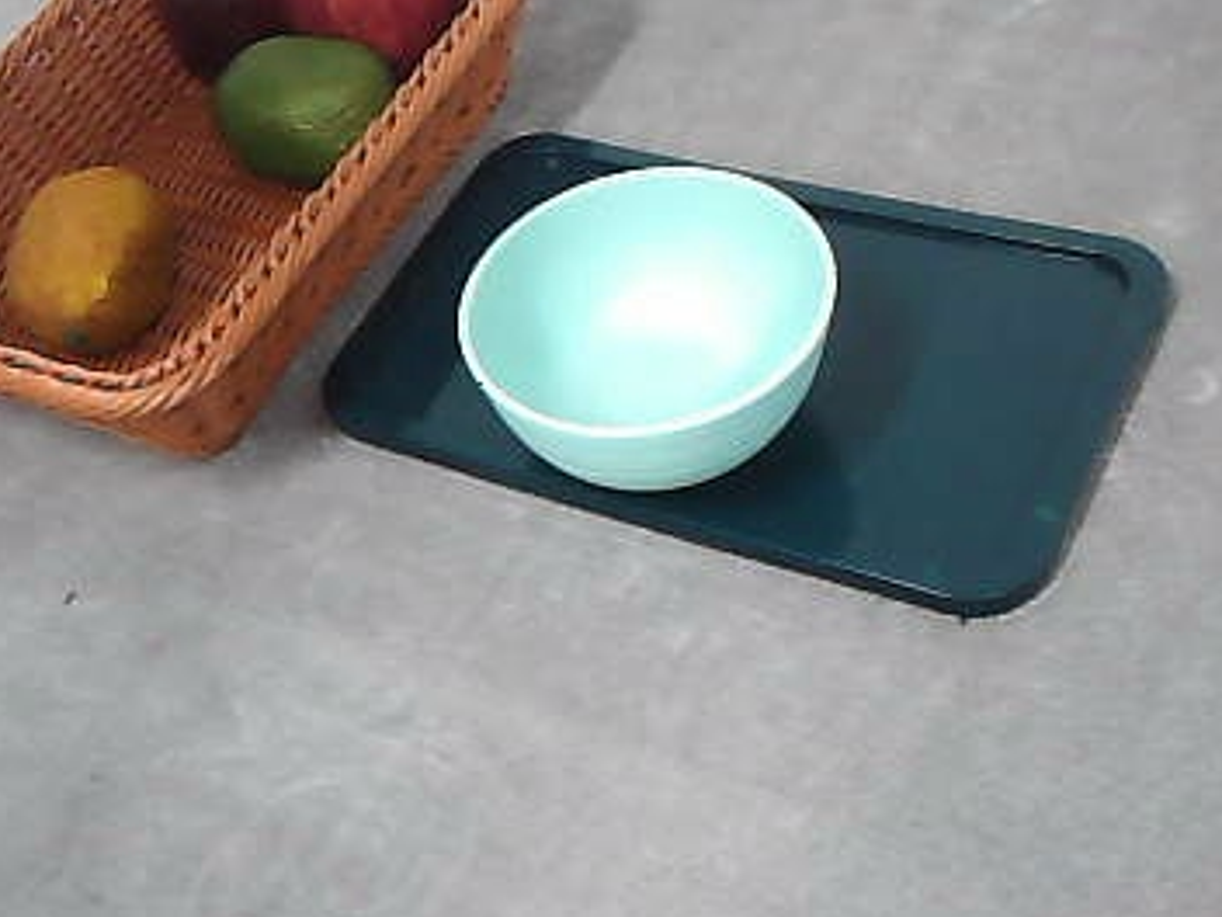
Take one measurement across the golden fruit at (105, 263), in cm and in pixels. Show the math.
True size ~ 6.2 cm
Edge pixels: (5, 263), (175, 263)
Apparent size = 175 - 5 = 170 px
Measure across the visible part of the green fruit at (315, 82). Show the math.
True size ~ 6.4 cm
Edge pixels: (239, 159), (357, 41)
Apparent size = sqrt((357 - 239)**2 + (159 - 41)**2) = 167 px
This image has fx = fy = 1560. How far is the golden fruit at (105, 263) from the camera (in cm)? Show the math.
Distance from the camera = focal length * true size / apparent size = 1560 * 6.2 / 170 = 56.9 cm
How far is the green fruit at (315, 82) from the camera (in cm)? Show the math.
Distance from the camera = focal length * true size / apparent size = 1560 * 6.4 / 167 = 59.8 cm
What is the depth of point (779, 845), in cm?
44.1
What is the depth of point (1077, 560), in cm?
47.9
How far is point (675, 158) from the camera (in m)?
0.62
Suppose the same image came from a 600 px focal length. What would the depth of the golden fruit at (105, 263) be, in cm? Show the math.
Distance from the camera = focal length * true size / apparent size = 600 * 6.2 / 170 = 21.9 cm
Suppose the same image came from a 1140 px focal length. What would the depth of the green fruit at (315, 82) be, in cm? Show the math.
Distance from the camera = focal length * true size / apparent size = 1140 * 6.4 / 167 = 43.7 cm
